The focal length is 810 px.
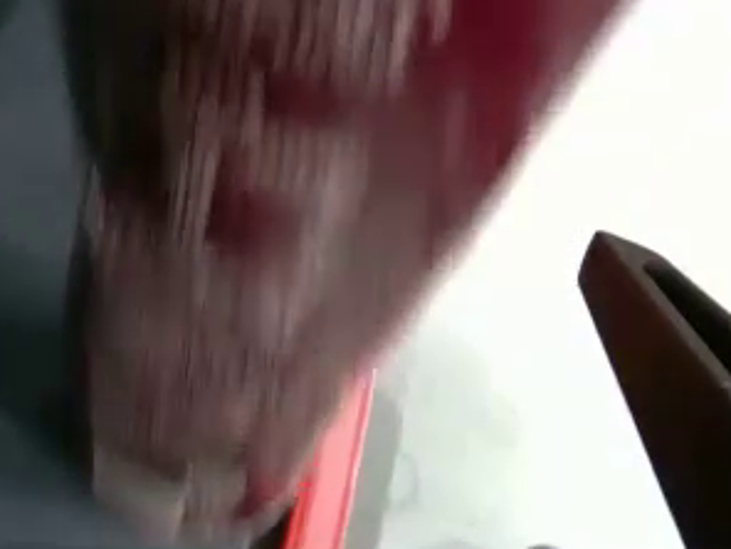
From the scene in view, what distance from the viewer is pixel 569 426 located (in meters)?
1.312

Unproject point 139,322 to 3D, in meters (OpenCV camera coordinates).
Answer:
(-0.036, 0.008, 0.127)

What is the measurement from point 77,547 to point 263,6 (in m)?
0.164

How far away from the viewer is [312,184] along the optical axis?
0.102 m

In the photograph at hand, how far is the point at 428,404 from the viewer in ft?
4.218

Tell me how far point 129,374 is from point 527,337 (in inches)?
49.79

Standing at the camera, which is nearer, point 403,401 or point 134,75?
point 134,75

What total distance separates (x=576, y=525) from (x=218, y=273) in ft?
3.934

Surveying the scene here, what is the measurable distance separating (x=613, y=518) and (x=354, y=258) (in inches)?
47.43

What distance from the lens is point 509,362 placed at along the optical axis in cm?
135.3

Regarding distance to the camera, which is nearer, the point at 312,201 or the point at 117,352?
the point at 312,201

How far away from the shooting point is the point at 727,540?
0.333 ft

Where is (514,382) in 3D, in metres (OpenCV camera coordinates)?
(0.224, 0.170, 1.340)

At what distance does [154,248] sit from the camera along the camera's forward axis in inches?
4.45

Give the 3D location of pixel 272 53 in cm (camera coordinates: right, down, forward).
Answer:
(-1.0, -2.3, 8.7)

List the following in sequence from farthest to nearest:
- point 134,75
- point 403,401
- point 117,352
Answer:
point 403,401, point 117,352, point 134,75

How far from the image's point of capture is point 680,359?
111mm

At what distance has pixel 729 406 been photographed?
10.2 cm

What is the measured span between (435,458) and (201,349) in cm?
114.9

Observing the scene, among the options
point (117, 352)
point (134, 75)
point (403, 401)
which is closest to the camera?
point (134, 75)

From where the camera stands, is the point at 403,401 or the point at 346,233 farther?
the point at 403,401

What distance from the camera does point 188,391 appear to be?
139 mm

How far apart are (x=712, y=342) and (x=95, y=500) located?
155 millimetres
